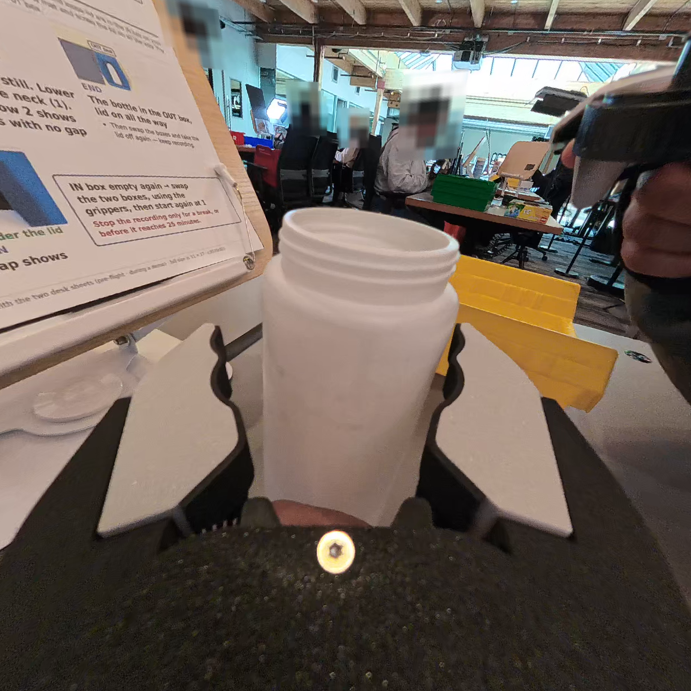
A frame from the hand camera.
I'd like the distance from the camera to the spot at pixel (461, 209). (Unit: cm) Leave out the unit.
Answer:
149.9
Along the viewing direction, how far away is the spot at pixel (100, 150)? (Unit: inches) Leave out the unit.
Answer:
7.1
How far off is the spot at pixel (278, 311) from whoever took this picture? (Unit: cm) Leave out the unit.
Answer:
10.1
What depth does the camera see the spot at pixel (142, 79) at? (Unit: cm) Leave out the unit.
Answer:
21.1
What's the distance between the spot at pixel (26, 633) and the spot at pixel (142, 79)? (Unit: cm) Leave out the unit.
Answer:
30.4
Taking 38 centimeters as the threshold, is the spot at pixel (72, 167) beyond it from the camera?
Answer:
No
